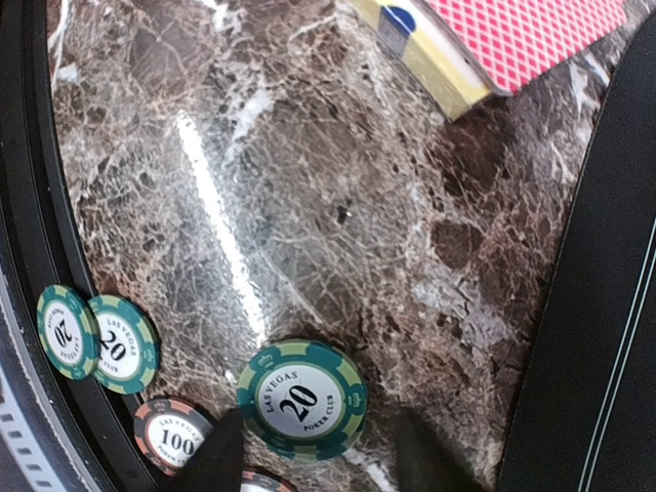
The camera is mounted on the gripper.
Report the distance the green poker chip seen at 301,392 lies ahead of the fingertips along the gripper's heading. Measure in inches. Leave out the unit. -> 0.2
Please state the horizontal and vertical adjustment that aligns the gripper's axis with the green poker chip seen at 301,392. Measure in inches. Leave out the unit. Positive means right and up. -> (-0.2, 0.3)
